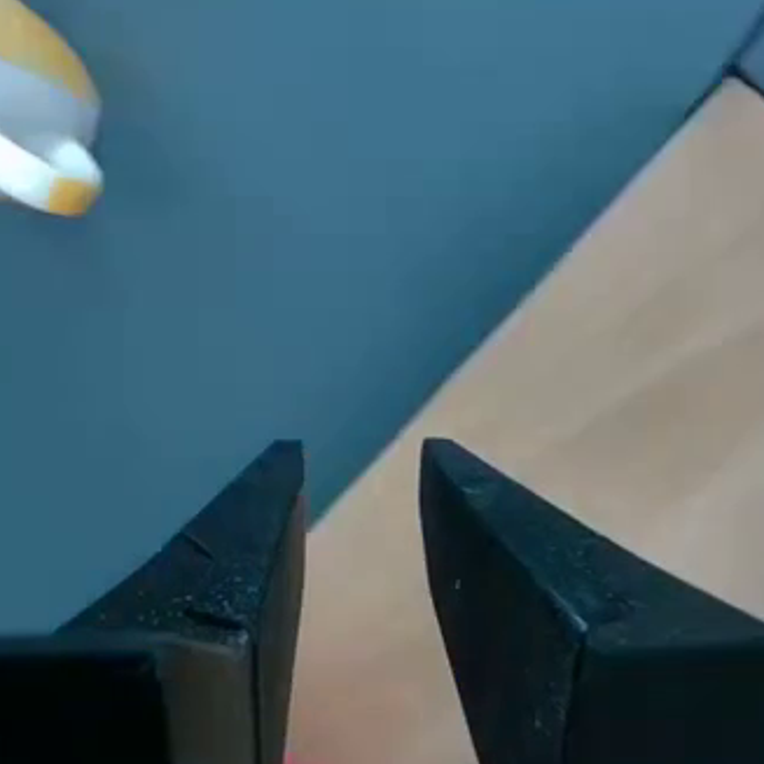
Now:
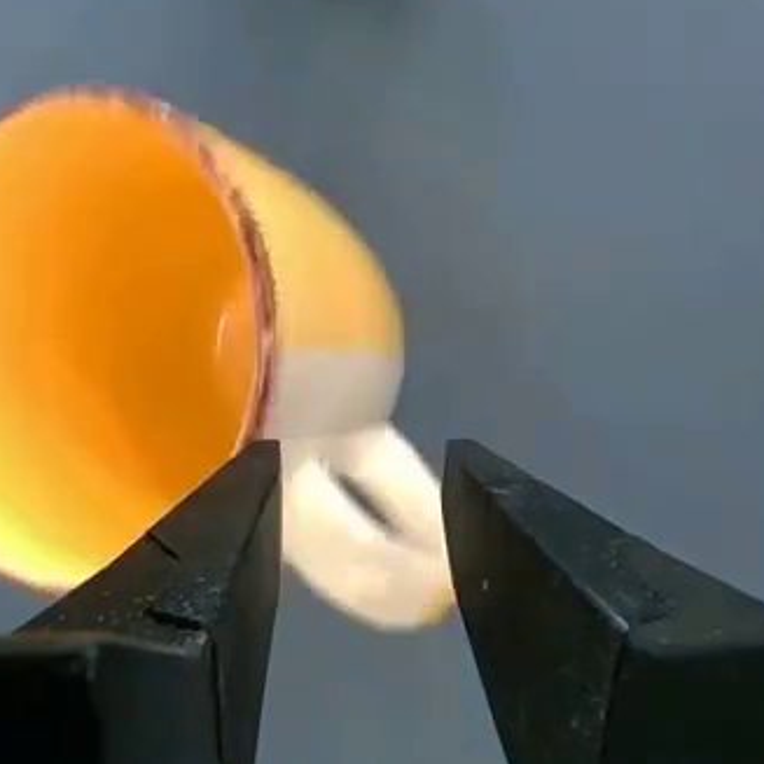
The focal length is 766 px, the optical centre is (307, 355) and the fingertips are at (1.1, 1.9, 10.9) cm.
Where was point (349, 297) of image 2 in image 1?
[6, 25]
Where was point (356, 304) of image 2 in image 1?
[13, 31]
